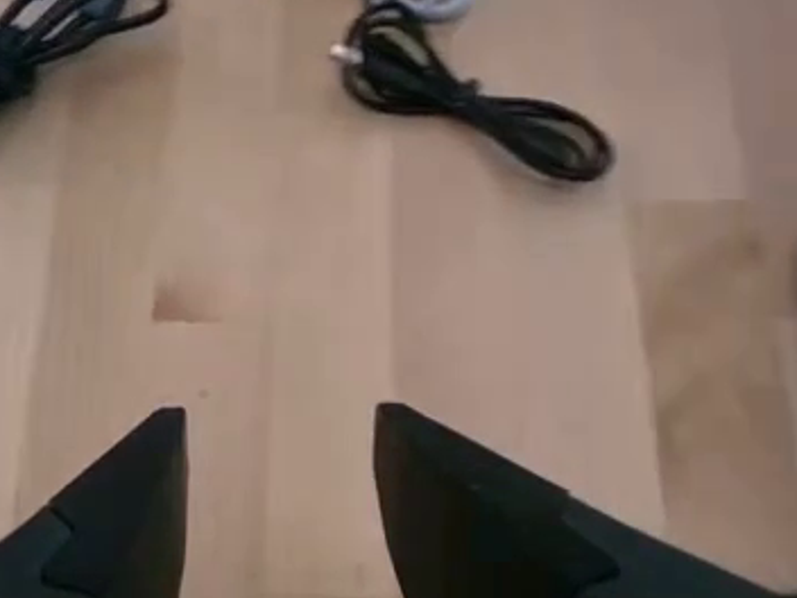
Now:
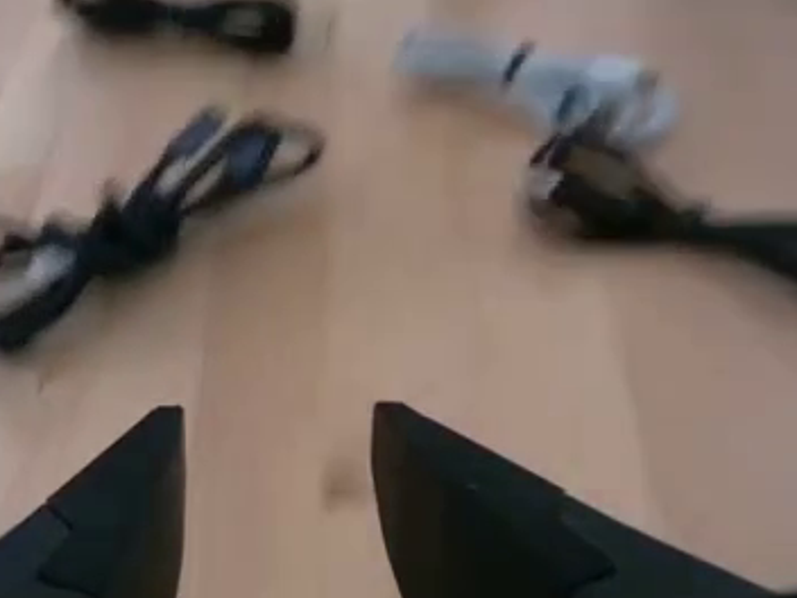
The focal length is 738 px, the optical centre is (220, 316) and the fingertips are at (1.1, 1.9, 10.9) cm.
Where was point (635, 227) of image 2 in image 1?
[416, 104]
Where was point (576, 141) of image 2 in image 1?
[383, 17]
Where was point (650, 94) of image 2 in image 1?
out of view
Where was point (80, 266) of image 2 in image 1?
out of view
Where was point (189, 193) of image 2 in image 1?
[45, 36]
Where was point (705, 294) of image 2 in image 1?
[463, 160]
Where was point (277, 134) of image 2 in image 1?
out of view
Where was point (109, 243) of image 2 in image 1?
out of view
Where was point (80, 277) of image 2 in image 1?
out of view
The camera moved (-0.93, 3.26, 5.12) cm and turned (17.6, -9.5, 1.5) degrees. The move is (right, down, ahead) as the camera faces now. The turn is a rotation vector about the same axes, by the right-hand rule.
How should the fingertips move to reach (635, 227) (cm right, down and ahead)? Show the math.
Match in image 1: (416, 104)
Lens distortion: small
Without the rotation = (416, 104) rotated by (-17.6, 9.5, -1.5) degrees = (541, 325)
Shift in y = 325 − 227 = 98 px
Pixels from centre = 325 − 316 = 9 px
Depth = (focal length × move down − pixels from centre × move ahead) ÷ shift = (738 × 3.26 − 9 × 5.12) ÷ 98 = (2405.88 − 46.08) ÷ 98 = 2359.8 ÷ 98 = 24.1 cm
Right of the camera = (x − centre x) × depth ÷ focal length = (635 − 220) × 24.1 ÷ 738 = 13.6 cm
Down from the camera = (y − centre y) × depth ÷ focal length = (227 − 316) × 24.1 ÷ 738 = -2.9 cm
Offset = (right, down, depth) − fingertips = (13.6, -2.9, 24.1) − (1.1, 1.9, 10.9) = (12.5, -4.8, 13.2) cm
Would the fingertips close on that exact spot? no
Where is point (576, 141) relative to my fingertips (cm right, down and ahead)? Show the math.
Match in image 1: (383, 17)
Lens distortion: small
Without the rotation = (383, 17) rotated by (-17.6, 9.5, -1.5) degrees = (496, 245)
Shift in y = 245 − 141 = 104 px
Pixels from centre = 245 − 316 = -71 px
Depth = (focal length × move down − pixels from centre × move ahead) ÷ shift = (738 × 3.26 − (-71) × 5.12) ÷ 104 = (2405.88 − (-363.52)) ÷ 104 = 2769.4 ÷ 104 = 26.6 cm
Right of the camera = (x − centre x) × depth ÷ focal length = (576 − 220) × 26.6 ÷ 738 = 12.8 cm
Down from the camera = (y − centre y) × depth ÷ focal length = (141 − 316) × 26.6 ÷ 738 = -6.3 cm
Offset = (right, down, depth) − fingertips = (12.8, -6.3, 26.6) − (1.1, 1.9, 10.9) = (11.7, -8.2, 15.7) cm
Would the fingertips close on that exact spot? no
